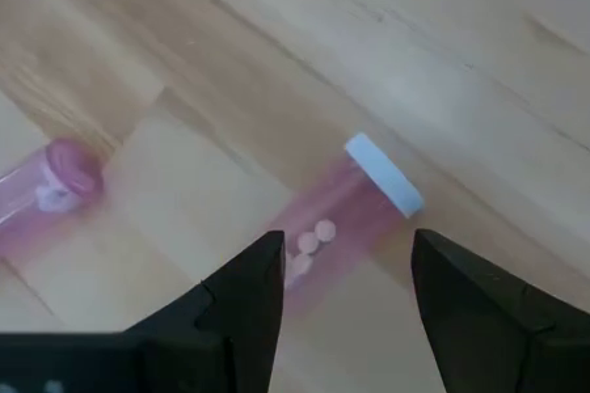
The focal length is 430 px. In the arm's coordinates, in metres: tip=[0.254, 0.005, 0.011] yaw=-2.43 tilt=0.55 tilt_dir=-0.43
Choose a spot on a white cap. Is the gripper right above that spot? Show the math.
White cap: pixel (370, 156)
Going straight down, the gripper lands at: (363, 245)
Error right in the picture ≈ 0.003 m
Error up in the picture ≈ 0.026 m
Picture right, in the arm's axes = (cos(yaw), sin(yaw)) = (cos(-2.43), sin(-2.43)) = (-0.757, -0.653)
Picture up, in the arm's axes = (-sin(yaw), cos(yaw)) = (0.653, -0.757)
Move = error right × picture right + error up × picture up = 0.003 × (-0.757, -0.653) + 0.026 × (0.653, -0.757) = (0.015, -0.022) m
New position = tip + move = (0.254, 0.005) + (0.015, -0.022) = (0.269, -0.017) m
Distance to move = √(0.015² + (-0.022)²) = 0.027 m
Lined up (within 0.02 m)? 0.027 ≥ 0.02, so no
